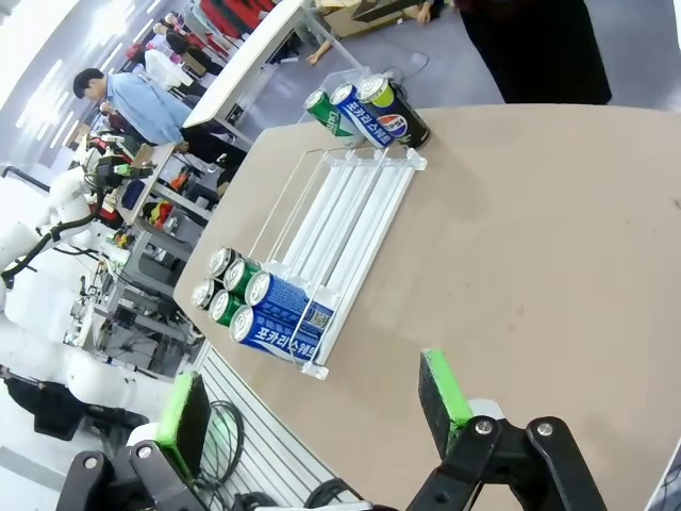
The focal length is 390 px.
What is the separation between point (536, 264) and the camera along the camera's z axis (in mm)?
411

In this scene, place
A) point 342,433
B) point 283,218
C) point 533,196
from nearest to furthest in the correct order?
point 533,196 < point 342,433 < point 283,218

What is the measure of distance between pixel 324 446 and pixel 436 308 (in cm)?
24.7

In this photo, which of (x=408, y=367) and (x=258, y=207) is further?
(x=258, y=207)

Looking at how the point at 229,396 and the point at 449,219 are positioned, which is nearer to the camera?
the point at 449,219

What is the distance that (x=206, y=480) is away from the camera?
0.850 m

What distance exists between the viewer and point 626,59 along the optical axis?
1.268 m

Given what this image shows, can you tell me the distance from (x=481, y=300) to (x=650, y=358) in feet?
0.698

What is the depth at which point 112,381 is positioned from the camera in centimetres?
81.0

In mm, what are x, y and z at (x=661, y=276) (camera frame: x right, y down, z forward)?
(328, 9, 302)

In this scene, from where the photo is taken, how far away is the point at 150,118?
84.71 inches

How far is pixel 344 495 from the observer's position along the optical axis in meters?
0.594

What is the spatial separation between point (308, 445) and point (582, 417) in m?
0.372

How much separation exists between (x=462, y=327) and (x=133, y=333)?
3.400 meters

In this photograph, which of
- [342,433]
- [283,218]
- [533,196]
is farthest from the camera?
[283,218]

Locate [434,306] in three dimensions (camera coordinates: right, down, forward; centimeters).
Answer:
(11.7, 5.0, 48.5)

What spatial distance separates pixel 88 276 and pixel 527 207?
11.508ft

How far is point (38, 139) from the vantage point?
359.4 cm

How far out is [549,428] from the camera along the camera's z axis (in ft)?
0.299

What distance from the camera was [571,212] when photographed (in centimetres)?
40.3

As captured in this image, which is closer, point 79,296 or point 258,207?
point 258,207

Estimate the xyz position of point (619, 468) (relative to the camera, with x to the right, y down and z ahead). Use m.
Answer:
(0.258, 0.188, 0.258)

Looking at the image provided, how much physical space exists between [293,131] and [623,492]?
103.2 cm
